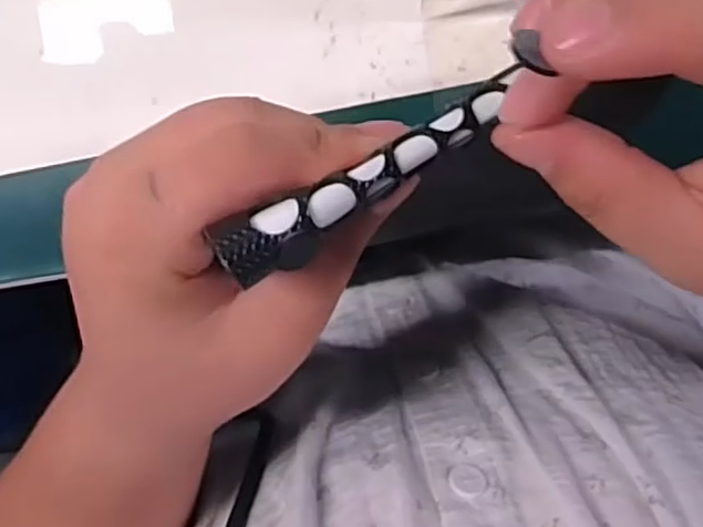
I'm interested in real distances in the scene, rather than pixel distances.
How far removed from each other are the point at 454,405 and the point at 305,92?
0.133 metres

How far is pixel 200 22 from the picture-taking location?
0.845ft

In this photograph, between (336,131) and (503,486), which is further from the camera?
(503,486)

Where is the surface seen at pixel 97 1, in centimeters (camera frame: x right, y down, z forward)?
(-8.7, -9.2, 25.6)

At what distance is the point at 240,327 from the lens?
17.3 cm

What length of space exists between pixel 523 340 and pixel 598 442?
0.064 meters

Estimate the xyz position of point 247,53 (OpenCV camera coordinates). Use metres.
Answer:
(-0.036, -0.076, 0.257)

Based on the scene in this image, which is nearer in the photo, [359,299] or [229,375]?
[229,375]

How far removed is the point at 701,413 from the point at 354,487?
12.7 cm

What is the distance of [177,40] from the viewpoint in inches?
10.16

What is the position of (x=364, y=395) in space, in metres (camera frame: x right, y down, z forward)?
(0.007, 0.056, 0.300)

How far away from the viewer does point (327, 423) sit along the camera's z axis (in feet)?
0.935

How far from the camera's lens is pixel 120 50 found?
10.16 inches

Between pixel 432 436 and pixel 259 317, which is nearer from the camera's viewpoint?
pixel 259 317

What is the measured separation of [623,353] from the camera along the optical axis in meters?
0.278

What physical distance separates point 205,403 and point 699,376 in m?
0.194

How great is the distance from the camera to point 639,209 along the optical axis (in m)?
0.145

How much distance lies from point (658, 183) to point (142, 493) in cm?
18.8

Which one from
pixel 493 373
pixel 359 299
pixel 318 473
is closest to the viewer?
pixel 318 473

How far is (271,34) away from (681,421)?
0.201 m

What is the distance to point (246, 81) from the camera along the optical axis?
259 mm

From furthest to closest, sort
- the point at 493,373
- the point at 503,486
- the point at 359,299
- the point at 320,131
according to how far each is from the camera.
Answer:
the point at 359,299 > the point at 493,373 > the point at 503,486 > the point at 320,131

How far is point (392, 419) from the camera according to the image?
27.3 cm
